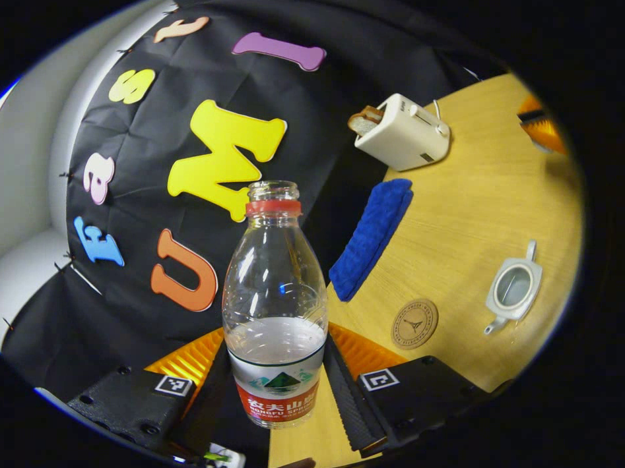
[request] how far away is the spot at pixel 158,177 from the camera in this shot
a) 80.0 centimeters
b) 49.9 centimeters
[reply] b
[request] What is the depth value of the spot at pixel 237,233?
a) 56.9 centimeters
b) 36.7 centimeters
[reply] a
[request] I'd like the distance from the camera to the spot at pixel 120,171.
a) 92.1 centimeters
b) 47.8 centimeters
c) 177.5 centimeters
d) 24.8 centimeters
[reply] b
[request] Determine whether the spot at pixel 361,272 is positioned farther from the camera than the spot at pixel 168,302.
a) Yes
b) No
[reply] b
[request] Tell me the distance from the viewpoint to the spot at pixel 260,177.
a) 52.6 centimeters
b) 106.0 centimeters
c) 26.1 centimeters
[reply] a
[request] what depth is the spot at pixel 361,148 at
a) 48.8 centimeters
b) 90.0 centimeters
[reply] a
